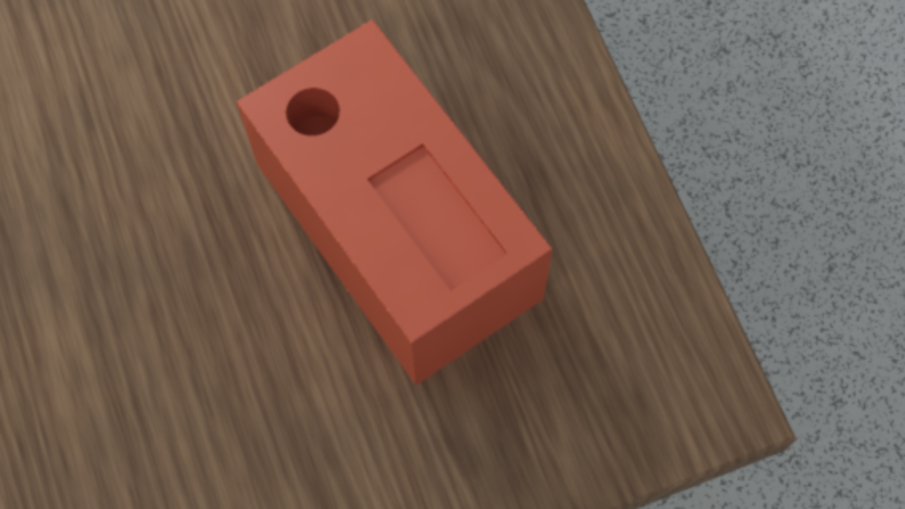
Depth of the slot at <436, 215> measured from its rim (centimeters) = 0.4
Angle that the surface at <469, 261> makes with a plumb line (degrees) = 90
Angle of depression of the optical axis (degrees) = 69
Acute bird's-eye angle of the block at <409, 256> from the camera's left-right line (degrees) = 55
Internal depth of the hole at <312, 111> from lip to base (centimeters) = 3.2
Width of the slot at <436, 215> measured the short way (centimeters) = 3.5
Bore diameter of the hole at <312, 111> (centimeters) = 2.8
